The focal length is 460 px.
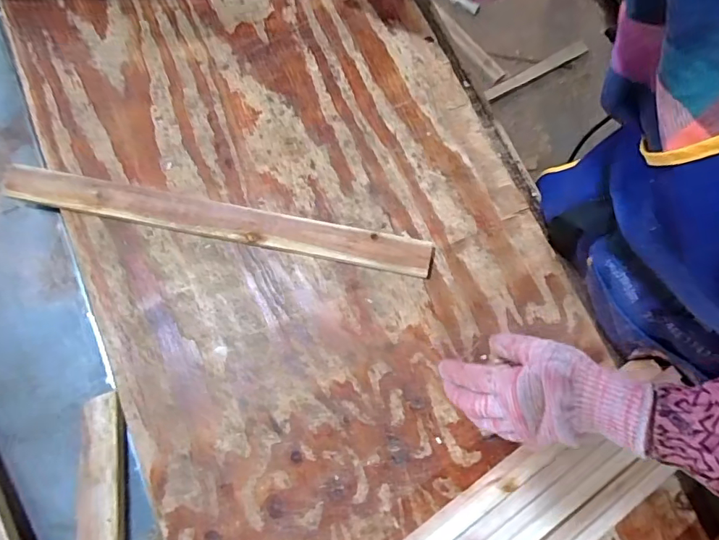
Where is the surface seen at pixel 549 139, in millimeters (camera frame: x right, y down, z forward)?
(521, -357, 1255)

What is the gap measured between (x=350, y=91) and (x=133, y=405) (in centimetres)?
43.9

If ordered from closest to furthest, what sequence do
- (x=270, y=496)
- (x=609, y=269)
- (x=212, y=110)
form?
(x=609, y=269)
(x=270, y=496)
(x=212, y=110)

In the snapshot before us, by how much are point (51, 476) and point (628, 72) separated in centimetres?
62.6

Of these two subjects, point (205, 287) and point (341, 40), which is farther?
point (341, 40)

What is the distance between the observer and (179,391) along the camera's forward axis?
49.2 cm

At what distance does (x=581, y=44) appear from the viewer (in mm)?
1343

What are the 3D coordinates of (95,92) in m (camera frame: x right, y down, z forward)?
(-0.322, -0.217, 0.563)

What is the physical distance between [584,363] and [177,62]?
0.57 m

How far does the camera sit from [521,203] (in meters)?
0.54

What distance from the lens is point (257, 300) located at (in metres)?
0.52

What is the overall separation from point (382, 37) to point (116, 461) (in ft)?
1.90

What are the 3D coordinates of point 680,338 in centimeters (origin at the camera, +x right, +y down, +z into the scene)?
(27.3, 5.8, 39.0)

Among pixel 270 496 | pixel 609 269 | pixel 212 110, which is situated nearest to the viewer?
pixel 609 269

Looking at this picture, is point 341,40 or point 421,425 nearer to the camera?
point 421,425

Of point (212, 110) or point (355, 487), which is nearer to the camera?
point (355, 487)

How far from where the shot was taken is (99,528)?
0.46 metres

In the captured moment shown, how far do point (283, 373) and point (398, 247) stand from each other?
18.7cm

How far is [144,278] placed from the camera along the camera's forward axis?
0.52 metres

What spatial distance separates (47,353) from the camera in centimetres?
52.1

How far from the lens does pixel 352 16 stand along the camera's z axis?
1.934ft

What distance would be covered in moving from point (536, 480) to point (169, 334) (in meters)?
0.41

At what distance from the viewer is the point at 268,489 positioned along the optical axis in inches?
18.61
